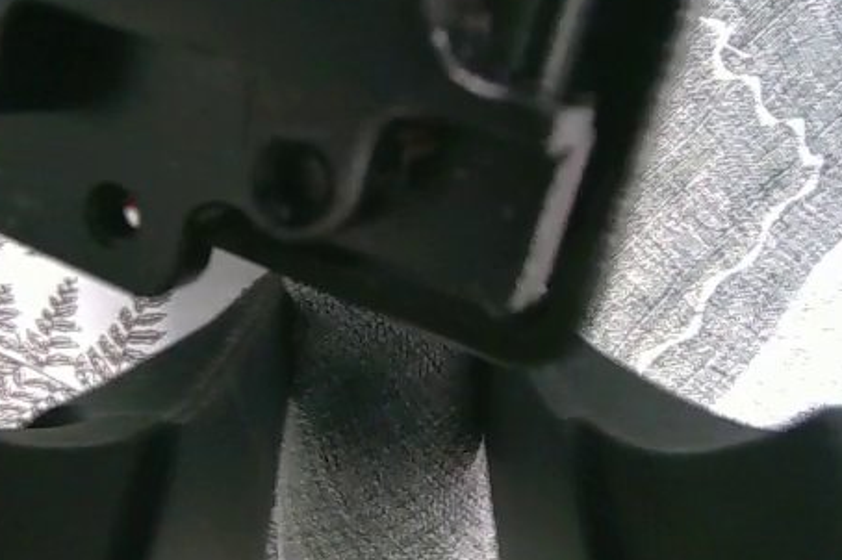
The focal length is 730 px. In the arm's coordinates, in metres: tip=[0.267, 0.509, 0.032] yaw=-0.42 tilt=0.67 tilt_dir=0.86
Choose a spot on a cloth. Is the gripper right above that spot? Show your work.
Cloth: at (807, 216)
Going straight down, the gripper lands at: (373, 265)
Offset right in the image ≈ 0.111 m
Offset up in the image ≈ 0.004 m
Image right, in the arm's axes = (cos(yaw), sin(yaw)) = (cos(-0.42), sin(-0.42)) = (0.913, -0.408)
Image up, in the arm's axes = (-sin(yaw), cos(yaw)) = (0.408, 0.913)
Move = offset right · image right + offset up · image up = 0.111 · (0.913, -0.408) + 0.004 · (0.408, 0.913) = (0.103, -0.042) m
Goal = tip + move = (0.267, 0.509) + (0.103, -0.042) = (0.370, 0.467) m
Length of the move = √(0.103² + (-0.042)²) = 0.111 m
Lined up (within 0.02 m)? 0.111 ≥ 0.02, so no
